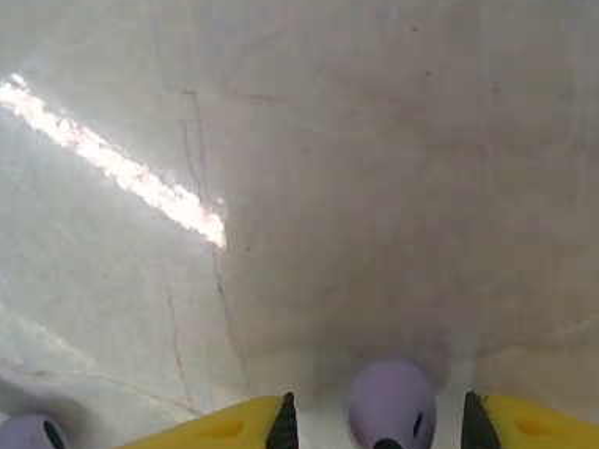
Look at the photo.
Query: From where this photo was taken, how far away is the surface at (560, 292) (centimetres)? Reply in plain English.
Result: About 8.3 cm.
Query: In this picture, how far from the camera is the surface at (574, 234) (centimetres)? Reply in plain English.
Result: It's 7.9 cm away.
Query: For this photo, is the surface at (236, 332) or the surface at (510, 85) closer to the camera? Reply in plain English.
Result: Looks like the surface at (510, 85).
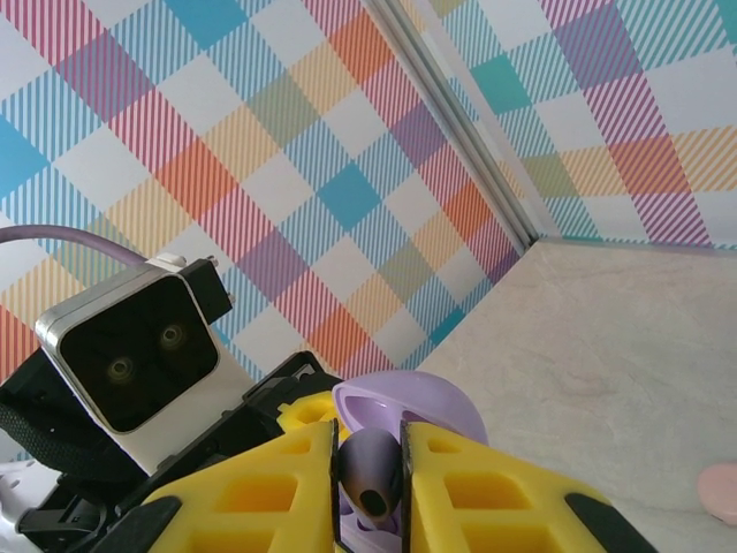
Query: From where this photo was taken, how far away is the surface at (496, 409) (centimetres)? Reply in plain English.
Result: About 61.2 cm.
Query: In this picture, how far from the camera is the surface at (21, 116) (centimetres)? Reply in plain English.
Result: It's 58.4 cm away.
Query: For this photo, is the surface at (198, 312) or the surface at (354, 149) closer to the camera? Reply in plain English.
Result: Looks like the surface at (198, 312).
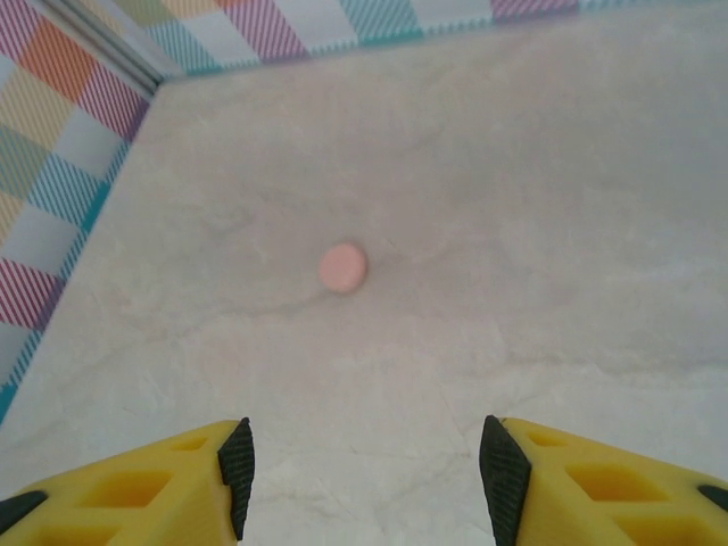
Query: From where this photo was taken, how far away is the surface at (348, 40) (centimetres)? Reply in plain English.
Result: About 58.8 cm.
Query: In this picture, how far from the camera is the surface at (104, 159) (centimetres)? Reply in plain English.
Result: It's 75.5 cm away.
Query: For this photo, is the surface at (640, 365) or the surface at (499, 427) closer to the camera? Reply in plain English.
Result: Looks like the surface at (499, 427).
